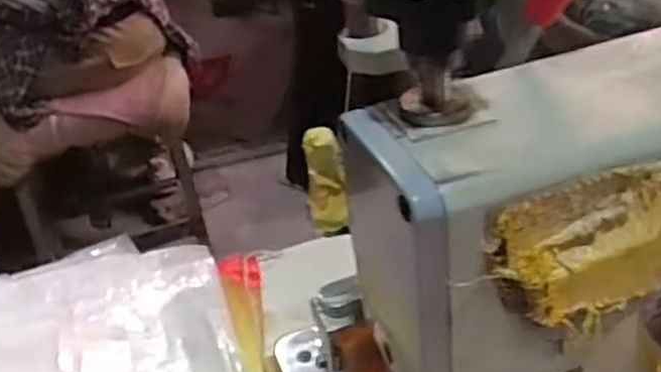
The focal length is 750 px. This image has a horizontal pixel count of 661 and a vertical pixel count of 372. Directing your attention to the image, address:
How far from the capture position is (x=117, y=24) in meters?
1.432

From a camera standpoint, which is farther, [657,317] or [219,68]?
[219,68]

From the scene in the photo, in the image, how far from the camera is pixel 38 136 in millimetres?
1452

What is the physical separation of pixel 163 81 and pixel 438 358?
1283 mm

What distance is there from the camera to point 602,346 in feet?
1.446

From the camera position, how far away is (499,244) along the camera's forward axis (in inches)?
10.71

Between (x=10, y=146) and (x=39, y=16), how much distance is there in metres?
0.262

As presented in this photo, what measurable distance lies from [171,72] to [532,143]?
129.5cm

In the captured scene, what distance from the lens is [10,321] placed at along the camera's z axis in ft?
1.765

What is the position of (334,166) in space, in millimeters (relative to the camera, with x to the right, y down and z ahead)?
(2, -9, 357)

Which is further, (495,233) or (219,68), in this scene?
(219,68)

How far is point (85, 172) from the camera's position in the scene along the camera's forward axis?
6.205 feet

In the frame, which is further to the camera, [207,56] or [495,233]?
[207,56]

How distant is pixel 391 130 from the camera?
0.296m

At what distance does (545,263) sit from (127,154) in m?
2.129

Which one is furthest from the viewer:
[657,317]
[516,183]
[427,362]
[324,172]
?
[657,317]

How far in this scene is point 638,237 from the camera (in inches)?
10.95

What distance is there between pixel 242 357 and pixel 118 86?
43.21 inches

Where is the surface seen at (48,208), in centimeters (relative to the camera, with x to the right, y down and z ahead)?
(-70.3, 5.5, 188.0)

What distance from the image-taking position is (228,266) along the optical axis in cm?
61.9

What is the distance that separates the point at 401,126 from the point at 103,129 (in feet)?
4.321

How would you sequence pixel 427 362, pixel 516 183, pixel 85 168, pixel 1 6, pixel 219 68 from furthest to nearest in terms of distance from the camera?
pixel 219 68 > pixel 85 168 > pixel 1 6 > pixel 427 362 > pixel 516 183

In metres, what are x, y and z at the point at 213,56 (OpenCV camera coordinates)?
(-0.340, -0.374, 2.185)
